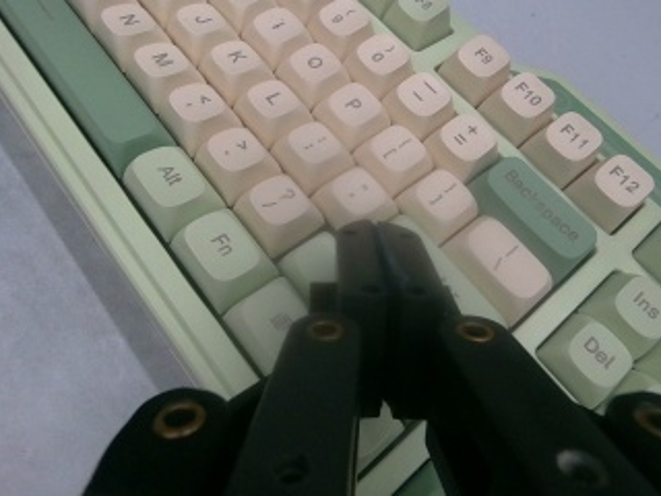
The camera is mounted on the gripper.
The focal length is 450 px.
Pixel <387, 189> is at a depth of 124 millimetres.
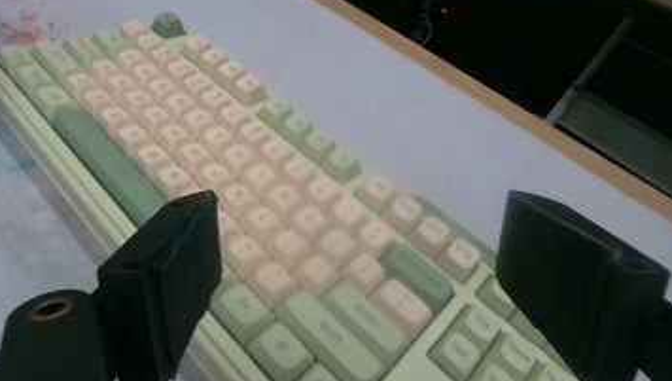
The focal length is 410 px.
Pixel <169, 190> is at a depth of 202 millimetres.
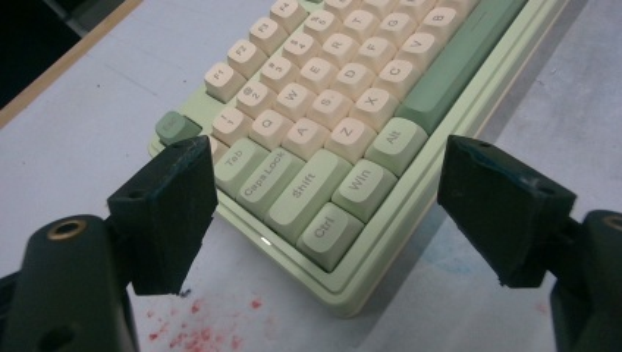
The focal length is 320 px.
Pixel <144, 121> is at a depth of 242 millimetres.
